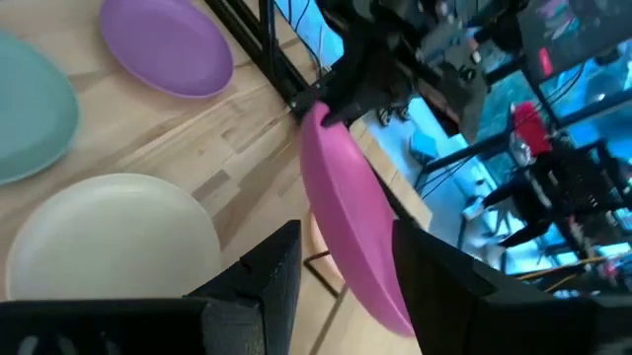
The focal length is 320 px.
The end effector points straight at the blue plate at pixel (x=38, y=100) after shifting 34cm left and 1cm up.
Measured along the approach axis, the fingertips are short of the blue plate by 28cm.
